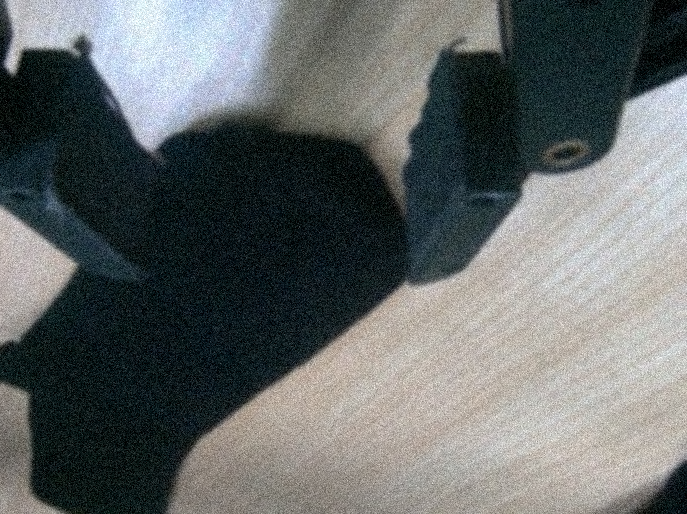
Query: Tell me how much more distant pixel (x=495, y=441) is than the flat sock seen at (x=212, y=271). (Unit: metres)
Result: around 0.025 meters
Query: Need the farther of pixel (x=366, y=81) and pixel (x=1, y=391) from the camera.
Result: pixel (x=1, y=391)
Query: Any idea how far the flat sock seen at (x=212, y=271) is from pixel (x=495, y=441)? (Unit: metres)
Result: around 0.119 meters
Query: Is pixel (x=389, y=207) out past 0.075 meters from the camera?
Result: yep
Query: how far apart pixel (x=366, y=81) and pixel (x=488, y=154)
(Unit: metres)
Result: around 0.058 meters
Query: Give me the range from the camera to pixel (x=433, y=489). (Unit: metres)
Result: around 0.209 meters
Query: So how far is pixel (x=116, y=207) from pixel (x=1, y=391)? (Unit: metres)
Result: around 0.207 meters
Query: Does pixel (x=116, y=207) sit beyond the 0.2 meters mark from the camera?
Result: nope
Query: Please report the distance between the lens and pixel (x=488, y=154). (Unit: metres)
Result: around 0.070 meters
